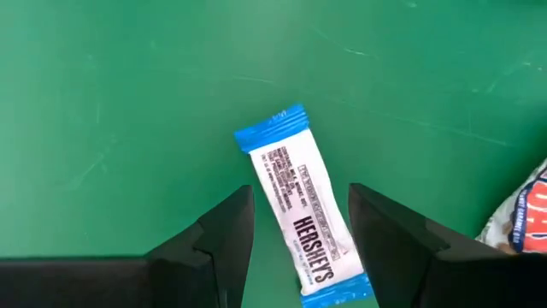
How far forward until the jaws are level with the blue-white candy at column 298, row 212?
0.015 meters
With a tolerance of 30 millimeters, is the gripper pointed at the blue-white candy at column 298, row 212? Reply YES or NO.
YES
